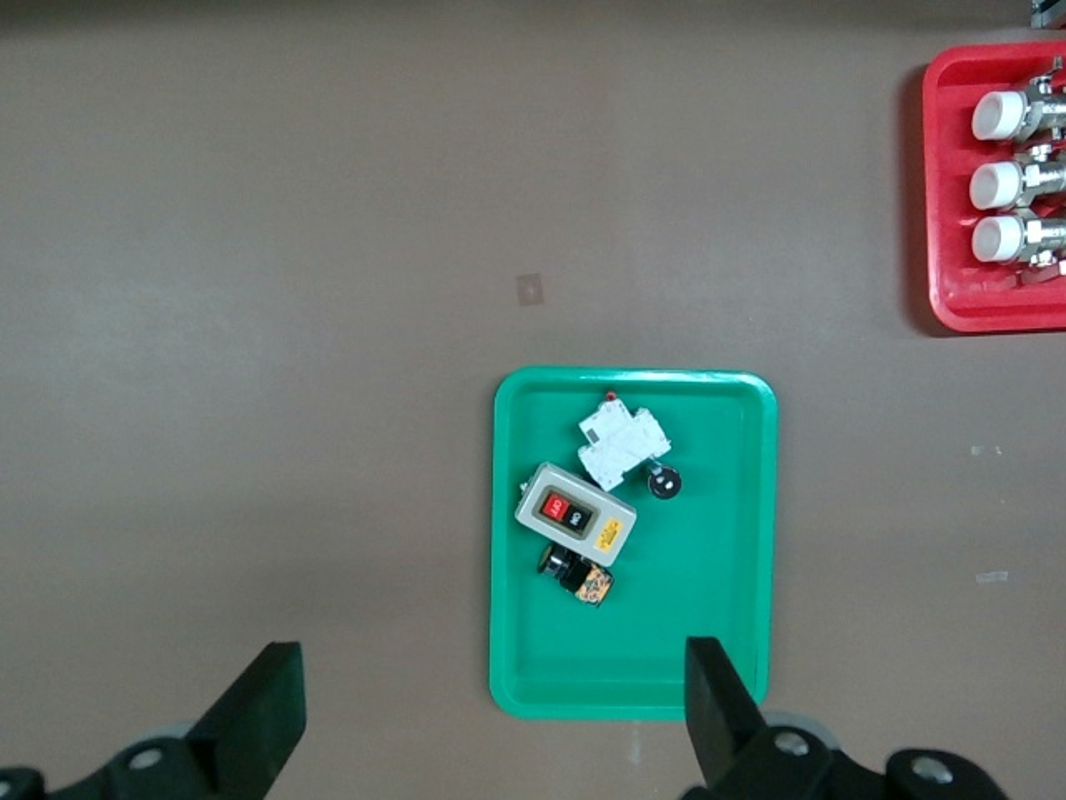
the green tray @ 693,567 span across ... 262 mm
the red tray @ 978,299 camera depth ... 616 mm
